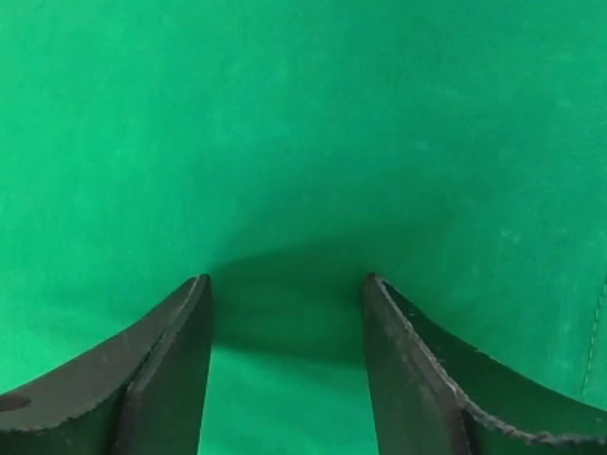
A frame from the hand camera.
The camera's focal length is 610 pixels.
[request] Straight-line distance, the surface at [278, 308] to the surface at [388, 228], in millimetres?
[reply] 36 millimetres
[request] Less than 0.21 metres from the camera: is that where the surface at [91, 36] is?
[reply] yes
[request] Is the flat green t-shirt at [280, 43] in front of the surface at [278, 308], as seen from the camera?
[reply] yes
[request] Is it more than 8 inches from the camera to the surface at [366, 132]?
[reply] no
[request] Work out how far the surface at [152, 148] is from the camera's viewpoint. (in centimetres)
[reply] 14.5 centimetres
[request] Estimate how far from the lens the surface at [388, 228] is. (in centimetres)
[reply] 14.1 centimetres
